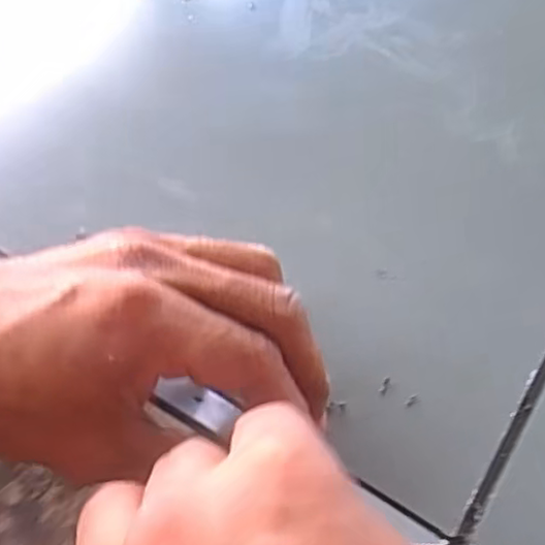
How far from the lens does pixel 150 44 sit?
23.93 inches

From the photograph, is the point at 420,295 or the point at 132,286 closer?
the point at 132,286

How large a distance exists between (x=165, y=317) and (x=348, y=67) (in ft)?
0.738

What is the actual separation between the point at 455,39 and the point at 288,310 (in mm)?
243

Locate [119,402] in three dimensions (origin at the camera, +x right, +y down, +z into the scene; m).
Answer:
(-0.044, 0.037, 0.197)

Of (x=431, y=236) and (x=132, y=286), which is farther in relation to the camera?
(x=431, y=236)

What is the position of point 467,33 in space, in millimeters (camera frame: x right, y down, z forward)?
(112, -137, 385)

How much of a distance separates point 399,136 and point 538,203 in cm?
7.5

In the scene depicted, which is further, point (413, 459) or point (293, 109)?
point (293, 109)

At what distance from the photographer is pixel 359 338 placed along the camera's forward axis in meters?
0.261

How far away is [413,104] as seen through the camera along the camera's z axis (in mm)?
351

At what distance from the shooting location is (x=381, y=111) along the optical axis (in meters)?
0.347

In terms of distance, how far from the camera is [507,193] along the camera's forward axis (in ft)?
1.046

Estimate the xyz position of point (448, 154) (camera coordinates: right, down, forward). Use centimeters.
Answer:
(8.7, -5.9, 33.1)

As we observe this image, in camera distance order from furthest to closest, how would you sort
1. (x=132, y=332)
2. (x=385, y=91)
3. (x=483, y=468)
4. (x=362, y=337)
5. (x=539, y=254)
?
(x=385, y=91) > (x=539, y=254) > (x=362, y=337) > (x=483, y=468) > (x=132, y=332)

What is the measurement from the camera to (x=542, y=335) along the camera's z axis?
0.870 feet

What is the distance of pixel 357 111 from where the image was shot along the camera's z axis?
34.7 centimetres

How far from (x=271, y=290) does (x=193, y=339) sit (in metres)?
0.033

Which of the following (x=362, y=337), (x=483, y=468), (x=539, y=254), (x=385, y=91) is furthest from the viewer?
(x=385, y=91)

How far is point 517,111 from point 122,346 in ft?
0.833

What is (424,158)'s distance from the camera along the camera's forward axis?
329mm

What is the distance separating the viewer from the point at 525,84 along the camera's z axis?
360 mm

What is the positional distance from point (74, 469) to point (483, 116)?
0.850ft
